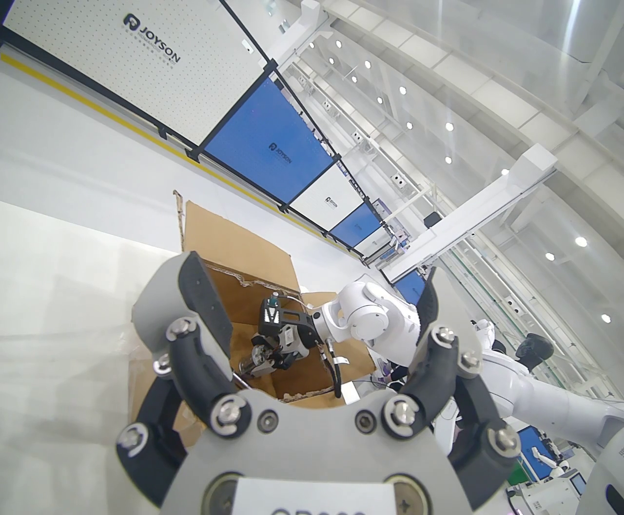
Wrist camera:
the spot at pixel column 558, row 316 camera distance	665 cm
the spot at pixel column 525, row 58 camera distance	498 cm
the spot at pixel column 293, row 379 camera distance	52 cm
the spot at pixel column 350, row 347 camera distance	55 cm
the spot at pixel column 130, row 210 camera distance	124 cm
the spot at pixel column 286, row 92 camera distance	221 cm
